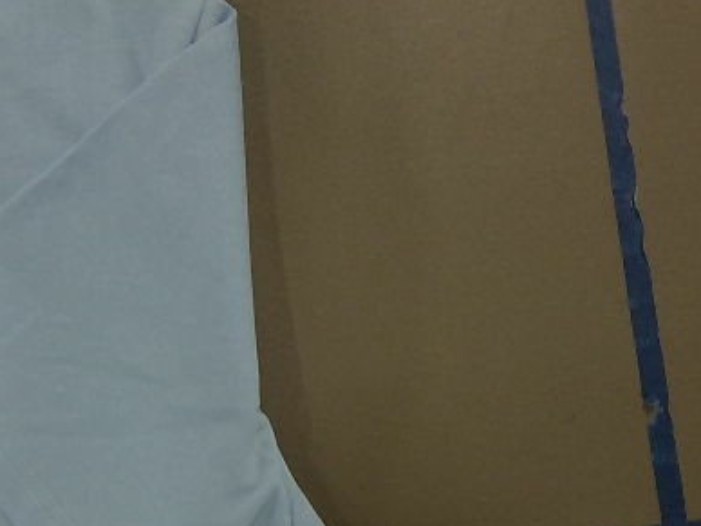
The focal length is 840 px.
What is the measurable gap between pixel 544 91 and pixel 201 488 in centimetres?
21.7

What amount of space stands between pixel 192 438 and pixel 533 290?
154mm

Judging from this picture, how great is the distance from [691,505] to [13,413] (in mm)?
282

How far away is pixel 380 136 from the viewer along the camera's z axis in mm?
355

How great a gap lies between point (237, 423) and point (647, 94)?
0.703 ft

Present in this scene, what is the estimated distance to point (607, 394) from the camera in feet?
1.127

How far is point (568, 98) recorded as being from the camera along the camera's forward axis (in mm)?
355

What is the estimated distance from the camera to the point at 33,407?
0.345 m

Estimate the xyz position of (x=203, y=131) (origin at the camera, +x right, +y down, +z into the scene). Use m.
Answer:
(-0.062, -0.056, 0.355)

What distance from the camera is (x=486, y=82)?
356 mm

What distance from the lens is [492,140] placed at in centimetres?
35.4

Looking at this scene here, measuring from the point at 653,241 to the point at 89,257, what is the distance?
0.764 ft

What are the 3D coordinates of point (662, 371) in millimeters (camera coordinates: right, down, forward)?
(125, 44, 344)

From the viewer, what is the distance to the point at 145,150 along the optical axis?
355 mm

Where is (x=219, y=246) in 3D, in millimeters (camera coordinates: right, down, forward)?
(-55, -7, 351)

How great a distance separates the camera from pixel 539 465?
34.1 centimetres

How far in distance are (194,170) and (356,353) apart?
0.339 feet

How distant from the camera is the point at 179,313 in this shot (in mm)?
348
